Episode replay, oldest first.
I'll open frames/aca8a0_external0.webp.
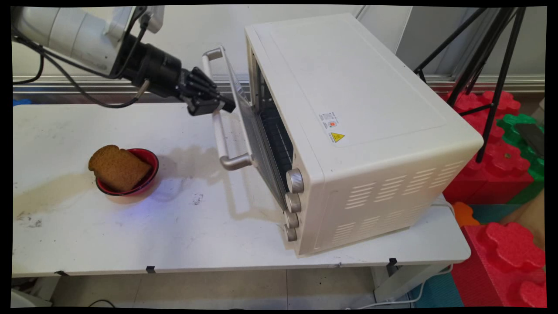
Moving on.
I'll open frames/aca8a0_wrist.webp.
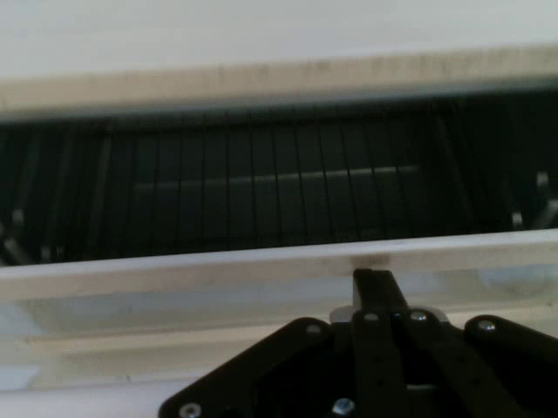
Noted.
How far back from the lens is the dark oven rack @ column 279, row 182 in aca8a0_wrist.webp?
50.0cm

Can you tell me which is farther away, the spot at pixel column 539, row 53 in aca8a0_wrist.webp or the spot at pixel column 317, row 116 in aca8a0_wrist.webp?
the spot at pixel column 317, row 116 in aca8a0_wrist.webp

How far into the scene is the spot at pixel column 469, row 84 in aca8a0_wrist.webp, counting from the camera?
21.9cm

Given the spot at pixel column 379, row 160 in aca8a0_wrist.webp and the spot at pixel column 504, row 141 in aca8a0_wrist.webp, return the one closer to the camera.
the spot at pixel column 504, row 141 in aca8a0_wrist.webp

